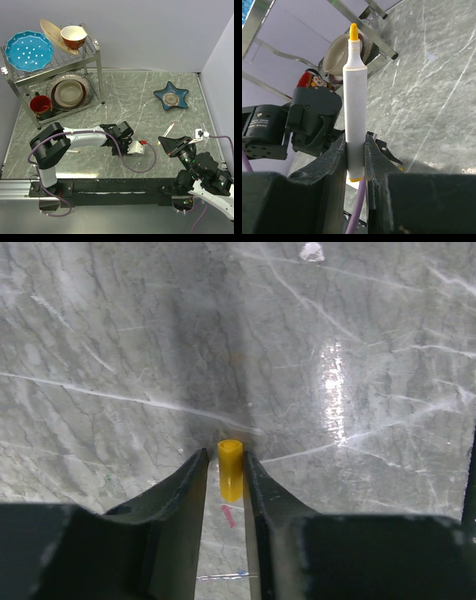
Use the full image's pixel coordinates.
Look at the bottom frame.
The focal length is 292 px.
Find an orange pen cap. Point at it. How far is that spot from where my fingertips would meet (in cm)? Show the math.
Where the fingertips would meet: pixel (225, 457), depth ≈ 14.9 cm
Orange pen cap: pixel (229, 470), depth ≈ 14.4 cm
Forward = object depth - fingertip depth = 14.4 - 14.9 = -0.5 cm
Right of the fingertips ≈ 0.2 cm
Down from the fingertips ≈ 0.5 cm
Straight-line distance = √(forward² + right² + down²) = √((-0.5)² + 0.2² + 0.5²) = 0.7 cm
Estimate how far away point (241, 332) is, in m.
0.13
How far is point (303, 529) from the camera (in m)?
0.04
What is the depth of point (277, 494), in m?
0.09
